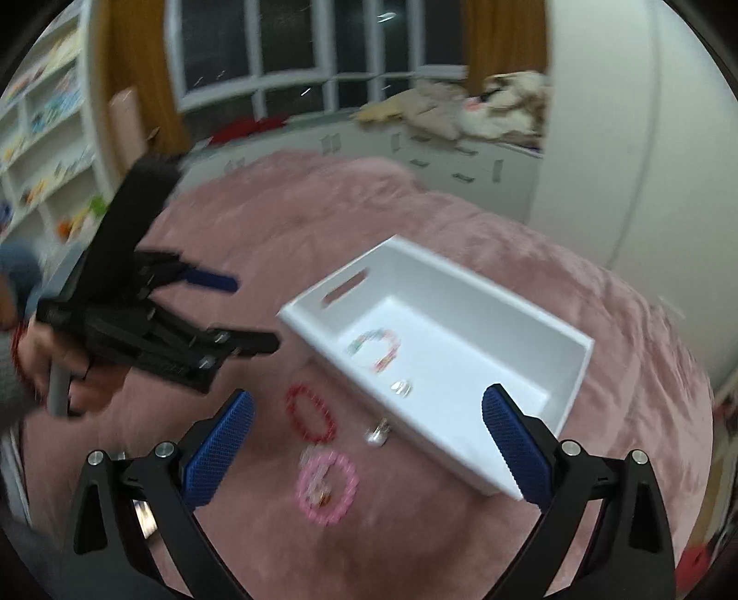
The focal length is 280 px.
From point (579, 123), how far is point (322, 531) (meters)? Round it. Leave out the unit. 1.17
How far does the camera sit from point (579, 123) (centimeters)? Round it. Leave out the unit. 59
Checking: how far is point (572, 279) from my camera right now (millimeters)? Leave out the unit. 404
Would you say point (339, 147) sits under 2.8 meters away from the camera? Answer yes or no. yes
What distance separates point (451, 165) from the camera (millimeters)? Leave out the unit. 1482
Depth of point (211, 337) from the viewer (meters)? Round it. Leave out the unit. 0.15
